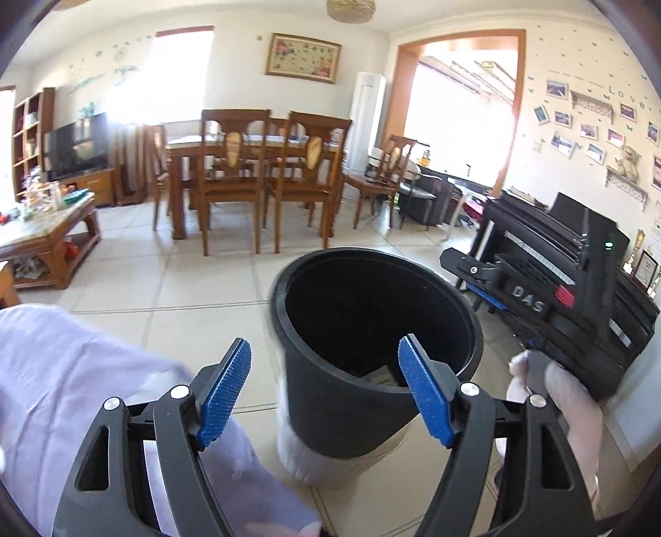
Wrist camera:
(1) Estimate, in the real 3D scene, the distance from the tiled floor at pixel (x=198, y=285) to the point at (x=478, y=173).
Solution: 4.70 m.
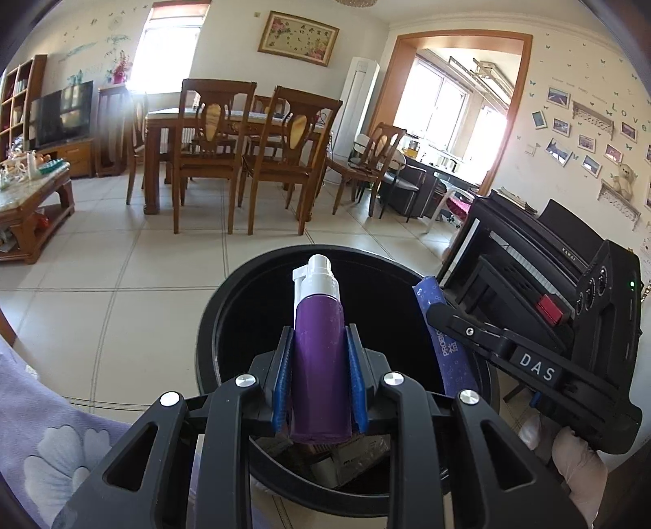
(2) Estimate, in the real 3D scene, the distance from the purple spray bottle at pixel (x=320, y=366) to the point at (x=460, y=111).
Solution: 5.21 m.
